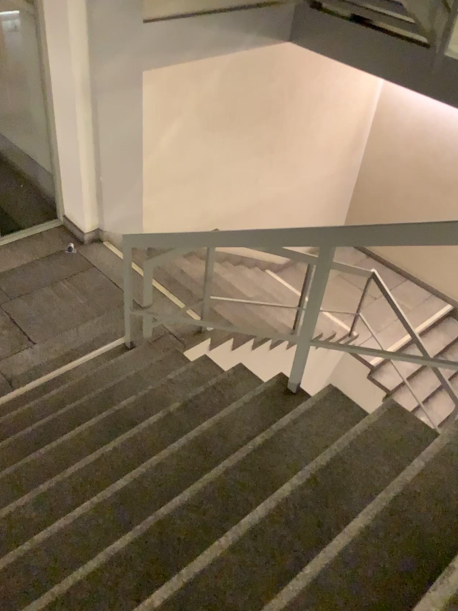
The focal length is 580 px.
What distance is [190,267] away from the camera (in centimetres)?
443

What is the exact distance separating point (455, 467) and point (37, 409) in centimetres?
239

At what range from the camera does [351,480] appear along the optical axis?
211cm

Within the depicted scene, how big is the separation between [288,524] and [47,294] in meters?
3.29

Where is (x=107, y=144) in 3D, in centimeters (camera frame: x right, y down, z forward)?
(-102, -135, 484)

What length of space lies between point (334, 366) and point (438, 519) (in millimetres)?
908

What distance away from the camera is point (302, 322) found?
249 centimetres

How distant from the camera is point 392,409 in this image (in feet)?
7.88

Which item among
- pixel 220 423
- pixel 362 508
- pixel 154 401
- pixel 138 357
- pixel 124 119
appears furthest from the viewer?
pixel 124 119

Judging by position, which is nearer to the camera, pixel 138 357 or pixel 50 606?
pixel 50 606

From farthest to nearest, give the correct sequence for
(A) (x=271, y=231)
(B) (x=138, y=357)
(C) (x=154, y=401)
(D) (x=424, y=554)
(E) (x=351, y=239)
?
(B) (x=138, y=357) > (C) (x=154, y=401) > (A) (x=271, y=231) > (E) (x=351, y=239) > (D) (x=424, y=554)

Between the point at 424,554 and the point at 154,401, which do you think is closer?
the point at 424,554

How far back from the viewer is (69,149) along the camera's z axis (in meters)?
4.73

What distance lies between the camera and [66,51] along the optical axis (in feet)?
14.0

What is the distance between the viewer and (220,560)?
6.05 feet

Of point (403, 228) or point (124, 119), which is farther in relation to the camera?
point (124, 119)

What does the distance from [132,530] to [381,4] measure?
3.98m

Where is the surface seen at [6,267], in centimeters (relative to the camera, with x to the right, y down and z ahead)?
(-192, -33, 498)

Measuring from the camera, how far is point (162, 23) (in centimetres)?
457

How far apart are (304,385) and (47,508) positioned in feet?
4.01

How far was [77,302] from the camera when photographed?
4.64m

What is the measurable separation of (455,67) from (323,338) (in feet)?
10.3

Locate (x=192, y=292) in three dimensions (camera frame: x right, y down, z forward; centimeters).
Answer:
(-27, -10, 434)
